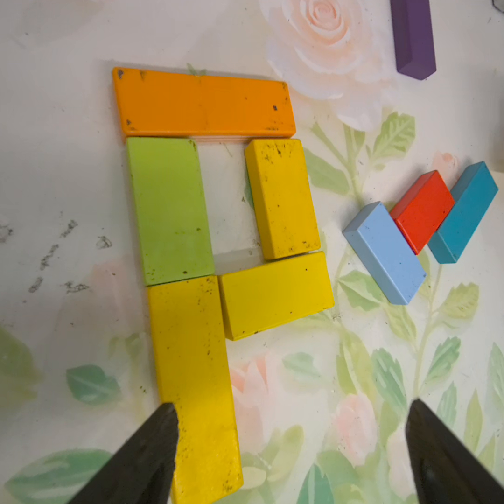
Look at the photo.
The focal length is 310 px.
how far to the teal block at (463,212) from the fingertips
I need it in meters. Tell me briefly.
=> My estimate: 0.209 meters.
how far to the crosswise yellow block at (276,295) from the fingertips
I need it in meters. Tell me briefly.
=> My estimate: 0.069 meters.
how far to the red block at (423,210) from the fingertips
I need it in meters. Tell me briefly.
=> My estimate: 0.170 meters.
how far to the long orange block at (204,102) from the fingertips
I need it in meters. Tell me briefly.
=> My estimate: 0.135 meters.
how far to the flat green block at (171,210) from the fingertips
I need it in meters. Tell me briefly.
=> My estimate: 0.095 meters.
how far to the light blue block at (384,253) from the fingertips
I need it in meters. Tell me briefly.
=> My estimate: 0.125 meters.
